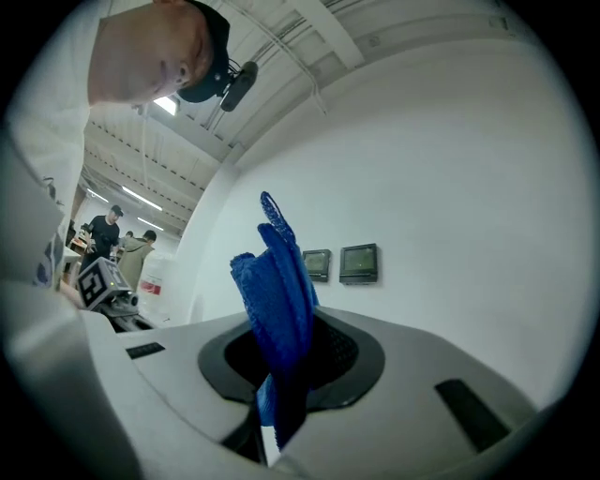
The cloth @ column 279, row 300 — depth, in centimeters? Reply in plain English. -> Along the camera's viewing axis, the cloth @ column 279, row 300 is 7.3 centimetres out.
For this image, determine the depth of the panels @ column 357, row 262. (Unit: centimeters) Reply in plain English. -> The distance between the lens and the panels @ column 357, row 262 is 30.7 centimetres.
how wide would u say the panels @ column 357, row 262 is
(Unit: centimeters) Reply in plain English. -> The panels @ column 357, row 262 measures 8.6 centimetres across.
